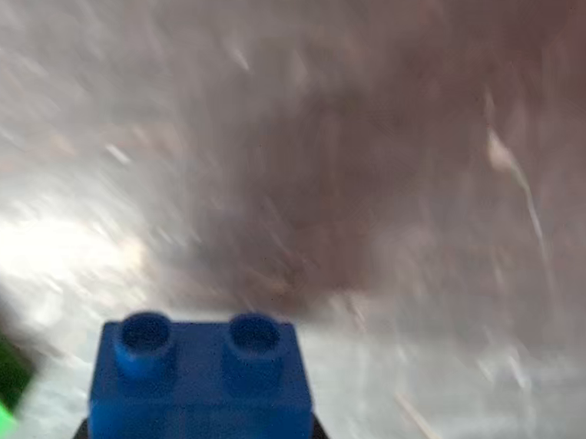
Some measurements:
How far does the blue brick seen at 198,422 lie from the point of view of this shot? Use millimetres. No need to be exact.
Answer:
78 millimetres
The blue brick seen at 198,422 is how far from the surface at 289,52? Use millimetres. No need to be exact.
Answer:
71 millimetres
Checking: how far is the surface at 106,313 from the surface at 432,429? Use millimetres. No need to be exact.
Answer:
87 millimetres
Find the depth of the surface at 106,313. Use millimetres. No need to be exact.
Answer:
129 millimetres
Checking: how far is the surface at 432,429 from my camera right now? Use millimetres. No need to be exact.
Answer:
147 millimetres
